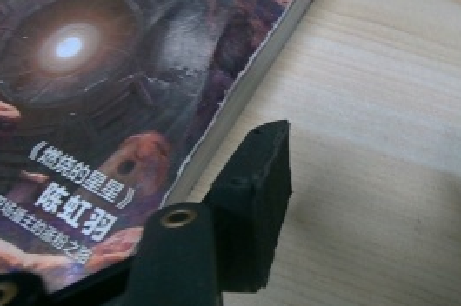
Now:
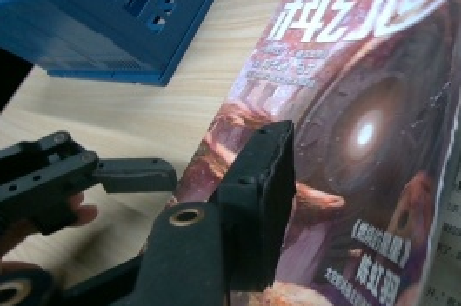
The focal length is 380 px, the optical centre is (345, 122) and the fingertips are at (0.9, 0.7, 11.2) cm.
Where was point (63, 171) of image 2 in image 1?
out of view
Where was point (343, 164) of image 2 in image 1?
[27, 69]
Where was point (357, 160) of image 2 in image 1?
[50, 73]
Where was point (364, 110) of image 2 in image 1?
[73, 18]
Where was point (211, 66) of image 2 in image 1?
out of view
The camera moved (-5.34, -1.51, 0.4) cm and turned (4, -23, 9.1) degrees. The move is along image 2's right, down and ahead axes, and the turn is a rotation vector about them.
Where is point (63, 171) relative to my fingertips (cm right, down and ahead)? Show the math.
Same point in image 1: out of view, so can't triangulate
Depth ≈ 19.4 cm
Right of the camera ≈ -14.6 cm
Down from the camera ≈ 2.5 cm
From the fingertips = (right, down, depth) - fingertips = (-14.6, 2.5, 19.4) - (0.9, 0.7, 11.2) = (-15.5, 1.8, 8.2) cm
Between the fingers? no
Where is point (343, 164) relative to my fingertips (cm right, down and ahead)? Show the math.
Same point in image 1: (27, 69)
Lens distortion: small
Corrected for the turn = (27, 69) rotated by (-4, 23, -9.1) degrees = (228, 134)
Shift in x = 228 - 343 = -115 px
Pixels from centre = 228 - 345 = -117 px
Depth = (focal length × move right - pixels from centre × move ahead) / shift = (380 × (-5.34) - (-117) × 0.4) / (-115) = (-2029.2 - (-46.8)) / (-115) = -1982.4 / (-115) = 17.2 cm
Right of the camera = (x - centre x) × depth / focal length = (343 - 345) × 17.2 / 380 = -0.1 cm
Down from the camera = (y - centre y) × depth / focal length = (164 - 122) × 17.2 / 380 = 1.9 cm
From the fingertips = (right, down, depth) - fingertips = (-0.1, 1.9, 17.2) - (0.9, 0.7, 11.2) = (-1.0, 1.2, 6.0) cm
Between the fingers? no
